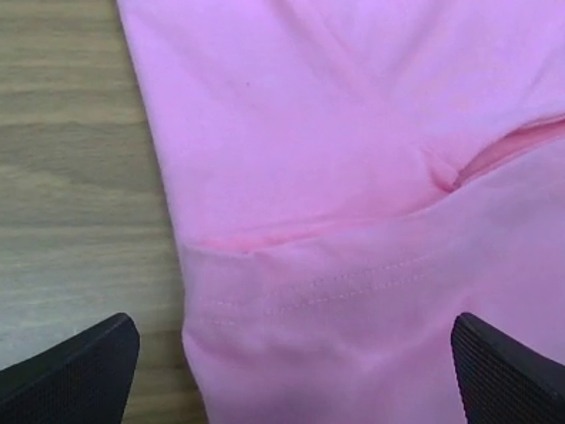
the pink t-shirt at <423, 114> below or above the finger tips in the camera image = above
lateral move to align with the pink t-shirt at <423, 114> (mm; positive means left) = -50
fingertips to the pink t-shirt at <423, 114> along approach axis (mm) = 108
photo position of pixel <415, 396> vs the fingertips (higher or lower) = lower
